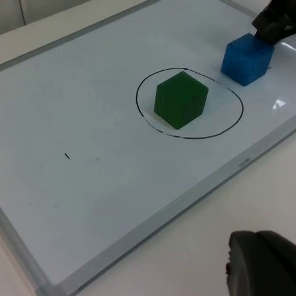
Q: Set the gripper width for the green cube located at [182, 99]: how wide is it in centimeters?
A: 7.3
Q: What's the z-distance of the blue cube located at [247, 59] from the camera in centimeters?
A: 55.6
